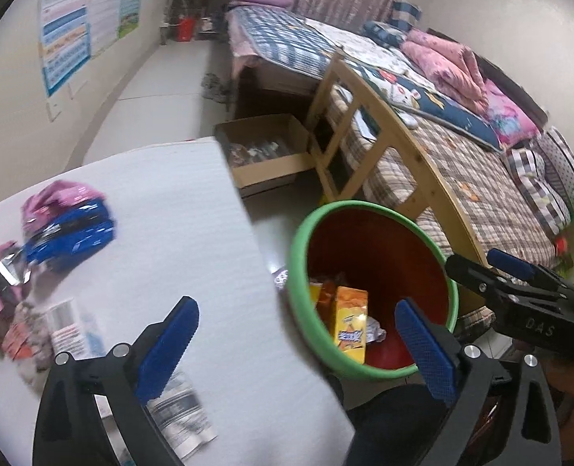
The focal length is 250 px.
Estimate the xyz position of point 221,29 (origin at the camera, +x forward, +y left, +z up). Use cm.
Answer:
(181.4, 70.6, 211.4)

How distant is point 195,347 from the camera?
211mm

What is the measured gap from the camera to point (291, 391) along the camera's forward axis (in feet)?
0.685

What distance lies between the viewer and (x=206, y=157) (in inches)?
13.53

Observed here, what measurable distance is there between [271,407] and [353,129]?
624mm

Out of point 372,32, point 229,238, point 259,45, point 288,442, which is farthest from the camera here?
point 372,32

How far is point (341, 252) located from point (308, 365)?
0.232 m

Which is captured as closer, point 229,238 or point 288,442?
point 288,442

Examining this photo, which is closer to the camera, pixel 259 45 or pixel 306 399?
pixel 306 399

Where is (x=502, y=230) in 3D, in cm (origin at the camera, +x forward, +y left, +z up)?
(57.5, -71.0, 0.9)

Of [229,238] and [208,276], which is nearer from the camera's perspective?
[208,276]

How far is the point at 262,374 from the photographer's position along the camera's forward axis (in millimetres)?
213

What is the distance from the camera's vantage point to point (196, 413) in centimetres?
15.0

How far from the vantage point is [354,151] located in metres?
0.586

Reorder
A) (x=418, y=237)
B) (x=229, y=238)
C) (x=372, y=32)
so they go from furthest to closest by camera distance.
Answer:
(x=372, y=32), (x=418, y=237), (x=229, y=238)

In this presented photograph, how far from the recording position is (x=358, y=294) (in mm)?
401

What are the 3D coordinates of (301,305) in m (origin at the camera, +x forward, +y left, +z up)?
(0.227, -0.014, -0.070)

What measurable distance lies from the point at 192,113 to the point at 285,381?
1.278 meters

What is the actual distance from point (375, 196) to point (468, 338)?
35.5cm

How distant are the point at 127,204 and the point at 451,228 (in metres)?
0.473

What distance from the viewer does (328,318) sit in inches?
15.76

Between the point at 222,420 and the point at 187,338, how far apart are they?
0.519ft

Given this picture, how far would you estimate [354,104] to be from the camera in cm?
56.7
